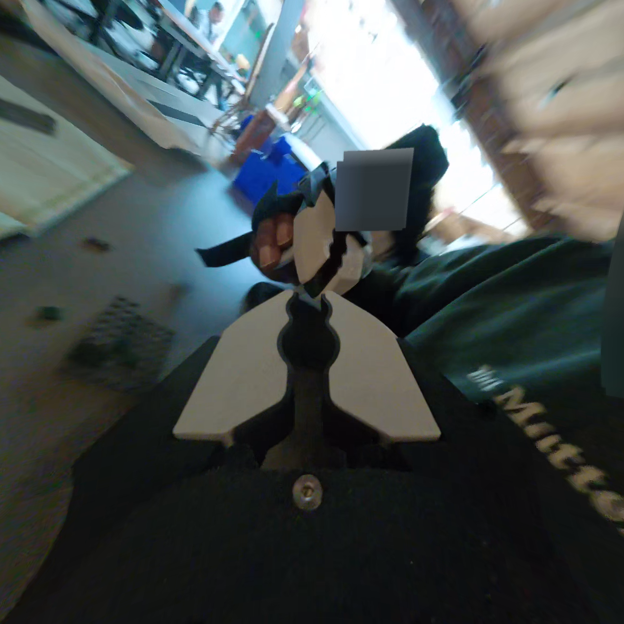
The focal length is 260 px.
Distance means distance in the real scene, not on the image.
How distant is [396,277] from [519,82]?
5.057m

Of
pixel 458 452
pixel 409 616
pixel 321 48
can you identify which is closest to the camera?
pixel 409 616

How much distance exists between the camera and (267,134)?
93.4 centimetres

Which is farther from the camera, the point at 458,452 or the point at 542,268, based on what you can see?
the point at 542,268

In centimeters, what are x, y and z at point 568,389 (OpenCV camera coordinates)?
(16.7, 5.0, 17.0)

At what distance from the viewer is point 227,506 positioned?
47mm

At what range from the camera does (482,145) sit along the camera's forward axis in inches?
169.88

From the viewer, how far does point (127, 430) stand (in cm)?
6.3

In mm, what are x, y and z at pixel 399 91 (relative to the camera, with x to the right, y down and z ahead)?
(1577, -3964, 4714)

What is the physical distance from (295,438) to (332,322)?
0.604 ft

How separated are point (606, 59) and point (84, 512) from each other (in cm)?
460.8

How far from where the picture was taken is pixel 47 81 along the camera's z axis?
31.8 cm

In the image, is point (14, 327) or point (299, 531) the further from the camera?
point (14, 327)

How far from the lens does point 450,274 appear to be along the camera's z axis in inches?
13.53

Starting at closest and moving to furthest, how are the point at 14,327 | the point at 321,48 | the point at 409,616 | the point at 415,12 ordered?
the point at 409,616
the point at 14,327
the point at 415,12
the point at 321,48

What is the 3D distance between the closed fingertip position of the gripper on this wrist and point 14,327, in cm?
16.3

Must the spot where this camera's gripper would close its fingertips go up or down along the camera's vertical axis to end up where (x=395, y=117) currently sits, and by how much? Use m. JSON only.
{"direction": "up", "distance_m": 3.650}

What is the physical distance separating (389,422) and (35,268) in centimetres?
23.4

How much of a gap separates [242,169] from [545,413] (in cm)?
71.2

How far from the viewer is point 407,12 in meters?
3.552

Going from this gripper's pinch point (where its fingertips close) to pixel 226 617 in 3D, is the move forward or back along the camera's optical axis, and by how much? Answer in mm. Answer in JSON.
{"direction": "back", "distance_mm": 108}

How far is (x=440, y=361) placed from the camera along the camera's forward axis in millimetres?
254

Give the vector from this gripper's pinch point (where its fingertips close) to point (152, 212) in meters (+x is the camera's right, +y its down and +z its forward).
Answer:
(-0.184, -0.107, 0.161)

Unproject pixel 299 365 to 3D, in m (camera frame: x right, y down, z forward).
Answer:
(-0.015, 0.066, 0.323)

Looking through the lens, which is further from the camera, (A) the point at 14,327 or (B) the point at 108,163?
(B) the point at 108,163

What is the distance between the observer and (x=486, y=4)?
3.132m

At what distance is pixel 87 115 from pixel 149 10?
327.9 cm
